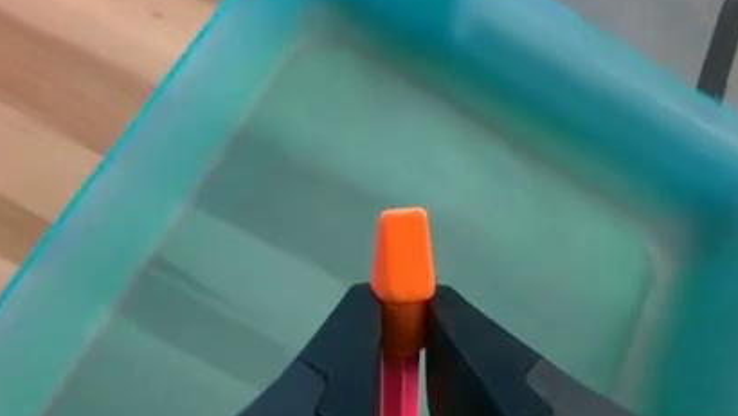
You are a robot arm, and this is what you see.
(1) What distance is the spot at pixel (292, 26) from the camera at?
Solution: About 22.5cm
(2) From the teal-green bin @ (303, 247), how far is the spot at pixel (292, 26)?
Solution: About 8.6cm
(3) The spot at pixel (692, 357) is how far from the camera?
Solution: About 21.2cm
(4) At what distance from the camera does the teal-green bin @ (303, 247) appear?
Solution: About 20.7cm
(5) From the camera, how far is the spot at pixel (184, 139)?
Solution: About 19.5cm
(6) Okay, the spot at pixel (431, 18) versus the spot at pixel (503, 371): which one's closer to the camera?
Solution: The spot at pixel (503, 371)
